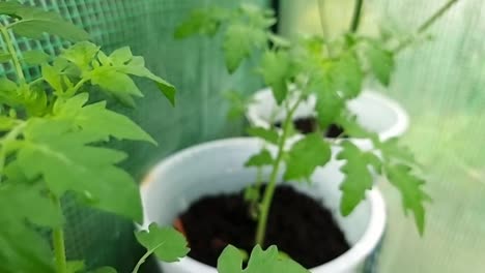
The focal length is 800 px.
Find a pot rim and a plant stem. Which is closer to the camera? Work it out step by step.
Pot rim: pixel (366, 92), depth: about 116.7 cm
Plant stem: pixel (274, 177), depth: about 92.9 cm
Compare the depths: 92.9 < 116.7
Closer: plant stem
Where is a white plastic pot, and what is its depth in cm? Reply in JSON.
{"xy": [362, 107], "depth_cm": 118.1}
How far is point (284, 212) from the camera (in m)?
1.061
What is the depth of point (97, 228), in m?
0.922
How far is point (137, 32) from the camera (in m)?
0.910
